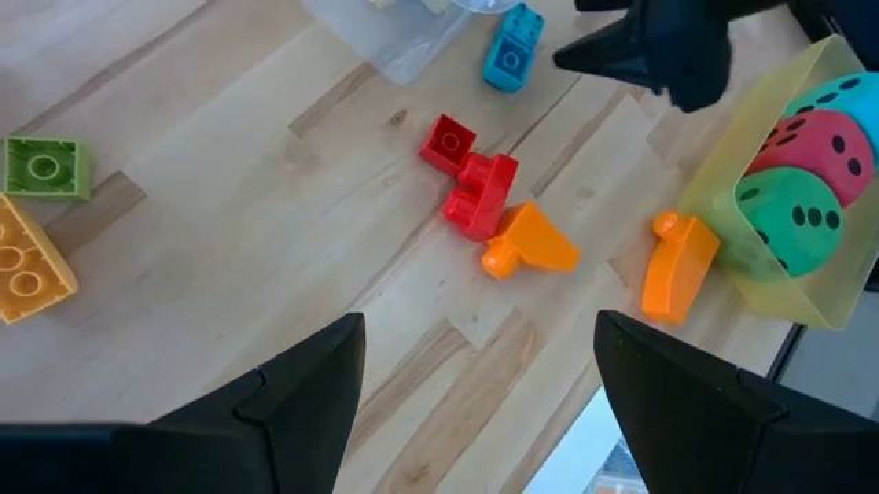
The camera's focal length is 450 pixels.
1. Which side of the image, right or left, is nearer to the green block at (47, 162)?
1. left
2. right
1
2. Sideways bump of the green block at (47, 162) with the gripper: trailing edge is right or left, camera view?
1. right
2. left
1
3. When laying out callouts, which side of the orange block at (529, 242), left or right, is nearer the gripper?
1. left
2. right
1
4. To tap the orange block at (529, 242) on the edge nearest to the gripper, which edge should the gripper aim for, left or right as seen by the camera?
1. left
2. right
1
